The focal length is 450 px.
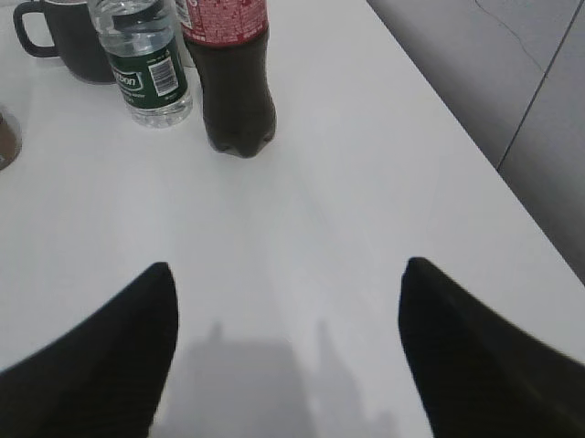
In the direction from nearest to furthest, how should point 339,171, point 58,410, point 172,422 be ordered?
point 58,410 → point 172,422 → point 339,171

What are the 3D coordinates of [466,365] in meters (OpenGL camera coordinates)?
(0.031, -0.030, -0.082)

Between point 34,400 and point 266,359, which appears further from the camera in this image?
point 266,359

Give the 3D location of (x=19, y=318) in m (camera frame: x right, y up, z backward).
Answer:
(-0.170, -0.072, -0.280)

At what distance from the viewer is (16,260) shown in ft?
1.002

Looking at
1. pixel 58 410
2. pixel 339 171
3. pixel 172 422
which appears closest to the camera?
pixel 58 410

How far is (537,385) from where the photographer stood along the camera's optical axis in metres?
0.066

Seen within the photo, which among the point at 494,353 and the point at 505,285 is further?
the point at 505,285

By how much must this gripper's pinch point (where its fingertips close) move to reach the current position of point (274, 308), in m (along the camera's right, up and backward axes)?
(-0.011, -0.040, -0.155)

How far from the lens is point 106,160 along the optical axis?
35.8cm

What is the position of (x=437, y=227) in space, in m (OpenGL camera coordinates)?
(0.098, -0.017, -0.310)

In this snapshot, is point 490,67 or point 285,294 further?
point 490,67

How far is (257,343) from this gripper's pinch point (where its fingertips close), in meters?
0.155

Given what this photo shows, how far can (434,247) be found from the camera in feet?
0.987

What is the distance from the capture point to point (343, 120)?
0.379 m

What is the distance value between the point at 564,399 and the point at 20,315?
306mm

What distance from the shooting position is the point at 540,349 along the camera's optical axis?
77 millimetres

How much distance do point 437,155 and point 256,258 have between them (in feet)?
0.544

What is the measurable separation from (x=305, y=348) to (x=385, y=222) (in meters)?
0.105

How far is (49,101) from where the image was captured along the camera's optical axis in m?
0.406

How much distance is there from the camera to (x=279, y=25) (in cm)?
48.2

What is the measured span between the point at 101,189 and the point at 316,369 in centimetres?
20.8

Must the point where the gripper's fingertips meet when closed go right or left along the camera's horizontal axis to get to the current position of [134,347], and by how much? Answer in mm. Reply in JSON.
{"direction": "left", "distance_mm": 32}

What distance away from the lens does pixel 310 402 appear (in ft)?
0.800

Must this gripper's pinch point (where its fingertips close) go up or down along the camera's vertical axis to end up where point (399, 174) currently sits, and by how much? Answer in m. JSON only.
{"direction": "up", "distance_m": 0.047}

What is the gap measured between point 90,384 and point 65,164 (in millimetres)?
326

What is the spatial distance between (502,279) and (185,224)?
0.214 metres
